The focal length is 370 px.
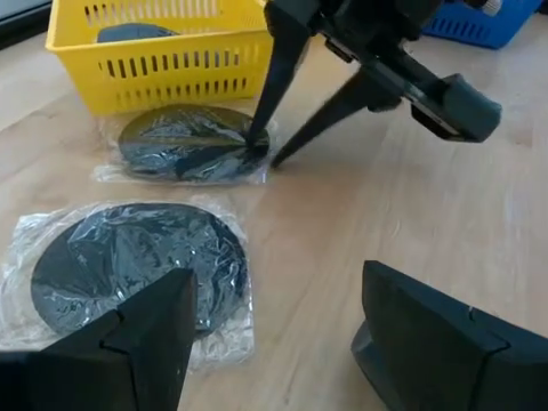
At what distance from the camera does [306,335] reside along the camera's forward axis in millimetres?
163

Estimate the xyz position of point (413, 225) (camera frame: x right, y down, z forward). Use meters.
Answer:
(0.078, 0.011, 0.214)

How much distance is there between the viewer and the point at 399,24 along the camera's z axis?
0.179m

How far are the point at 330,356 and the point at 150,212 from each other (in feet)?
0.382

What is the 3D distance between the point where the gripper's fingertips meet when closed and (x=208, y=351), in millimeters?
66

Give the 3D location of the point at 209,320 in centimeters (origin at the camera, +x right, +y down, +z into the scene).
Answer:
(-2.8, 5.0, 15.9)

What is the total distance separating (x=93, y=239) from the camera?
0.179 metres

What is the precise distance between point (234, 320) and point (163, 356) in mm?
93

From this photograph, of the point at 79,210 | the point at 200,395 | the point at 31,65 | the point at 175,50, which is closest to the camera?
the point at 200,395

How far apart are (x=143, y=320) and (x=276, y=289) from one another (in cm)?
11.4

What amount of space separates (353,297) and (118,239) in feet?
0.390

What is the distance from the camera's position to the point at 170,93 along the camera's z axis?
26.1cm

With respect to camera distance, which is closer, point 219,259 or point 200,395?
point 200,395

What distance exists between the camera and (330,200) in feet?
0.731

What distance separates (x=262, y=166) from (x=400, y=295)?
6.49 inches

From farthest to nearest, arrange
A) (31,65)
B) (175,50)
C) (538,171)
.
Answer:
(31,65) → (538,171) → (175,50)

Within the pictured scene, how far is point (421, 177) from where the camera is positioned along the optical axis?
24.3 cm

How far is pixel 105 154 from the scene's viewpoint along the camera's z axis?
237 millimetres

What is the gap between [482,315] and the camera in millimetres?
75

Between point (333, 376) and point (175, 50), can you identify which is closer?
point (333, 376)

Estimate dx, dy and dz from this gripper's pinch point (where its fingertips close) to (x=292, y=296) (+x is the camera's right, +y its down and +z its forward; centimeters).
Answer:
(0.8, 2.2, 6.6)

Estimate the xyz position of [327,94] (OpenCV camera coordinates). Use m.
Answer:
(0.043, -0.091, 0.309)

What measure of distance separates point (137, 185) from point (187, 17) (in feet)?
0.592

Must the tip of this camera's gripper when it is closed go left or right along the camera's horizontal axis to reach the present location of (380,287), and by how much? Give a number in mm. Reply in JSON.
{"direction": "right", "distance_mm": 26}

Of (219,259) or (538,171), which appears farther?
(538,171)

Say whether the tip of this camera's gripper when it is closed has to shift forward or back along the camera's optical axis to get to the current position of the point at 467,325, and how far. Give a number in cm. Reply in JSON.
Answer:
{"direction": "back", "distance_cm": 4.0}

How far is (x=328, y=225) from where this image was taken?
0.209 m
